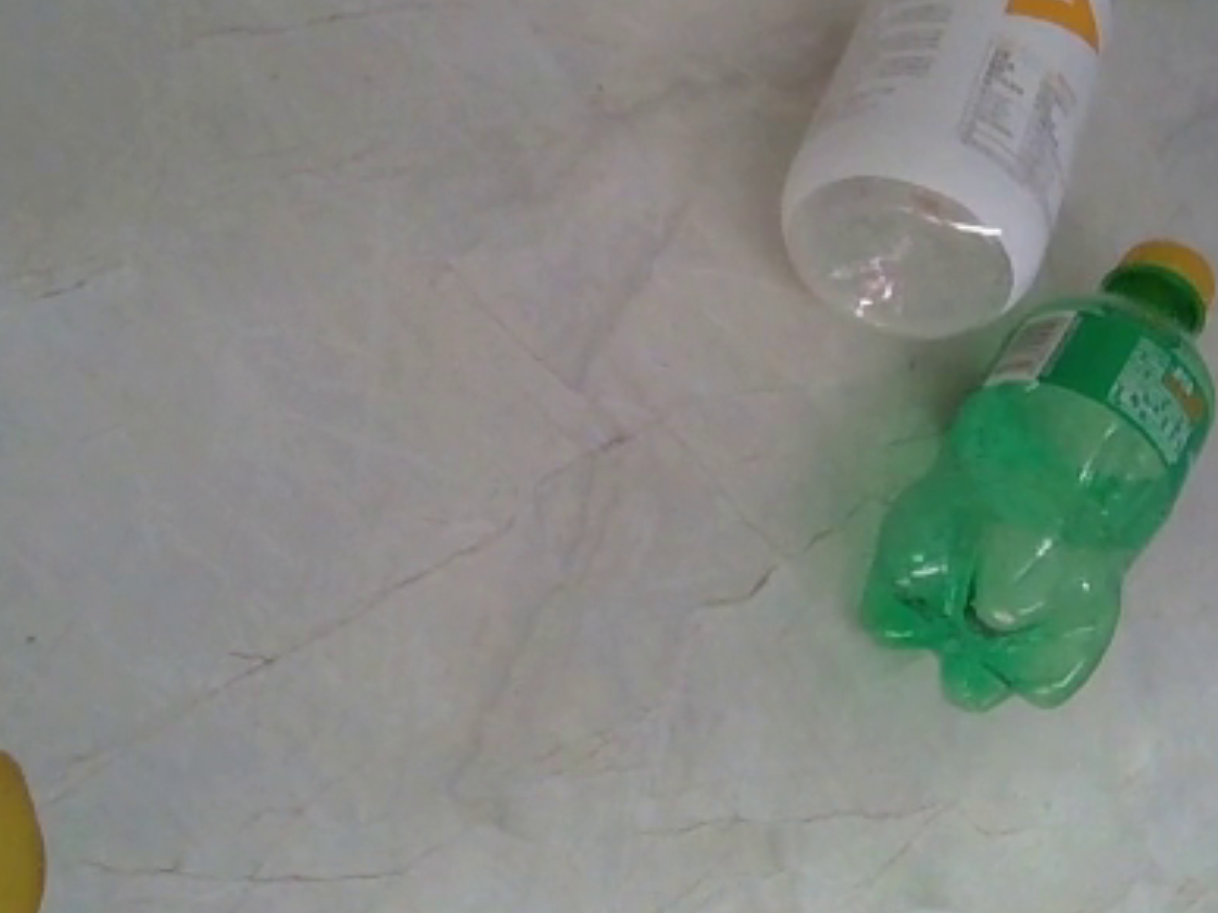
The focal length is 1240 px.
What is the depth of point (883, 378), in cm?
34.9
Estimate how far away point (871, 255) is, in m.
0.304
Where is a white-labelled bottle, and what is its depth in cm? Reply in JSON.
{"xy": [930, 167], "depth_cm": 28.1}
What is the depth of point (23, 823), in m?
0.091
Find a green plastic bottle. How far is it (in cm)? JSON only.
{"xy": [1009, 550], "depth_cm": 28.9}
